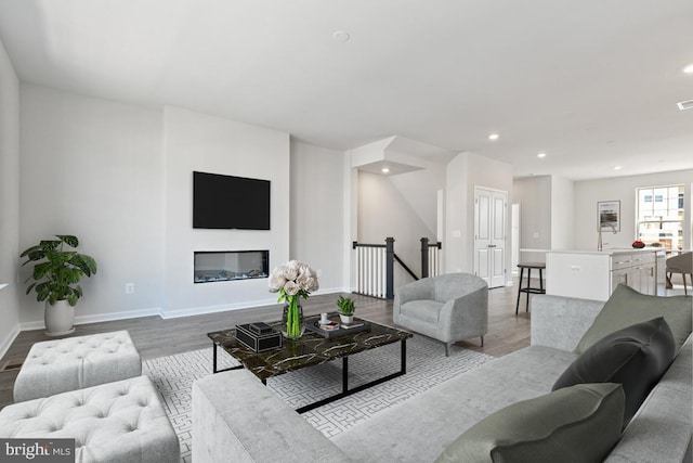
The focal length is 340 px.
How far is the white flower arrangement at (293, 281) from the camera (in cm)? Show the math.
Edges: (268, 282), (318, 281)
Actual size ~ 35.8 cm
Apparent size = sqrt((318 - 268)**2 + (282 - 281)**2) = 50 px
Depth = focal length * actual size / apparent size = 340 * 35.8 / 50 = 243.4 cm
